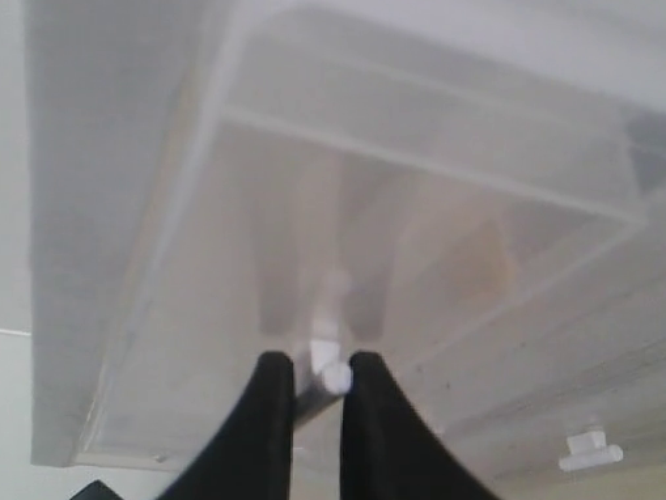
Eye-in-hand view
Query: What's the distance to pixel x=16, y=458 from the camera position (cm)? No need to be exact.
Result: ~75 cm.
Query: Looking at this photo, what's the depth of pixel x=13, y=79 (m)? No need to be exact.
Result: ~0.45 m.
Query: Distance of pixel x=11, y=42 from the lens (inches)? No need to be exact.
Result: ~17 in.
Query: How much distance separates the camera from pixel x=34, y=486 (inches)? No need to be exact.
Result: ~30 in.
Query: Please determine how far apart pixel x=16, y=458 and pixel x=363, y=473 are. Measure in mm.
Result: ~787 mm.
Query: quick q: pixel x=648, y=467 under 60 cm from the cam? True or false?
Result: True.
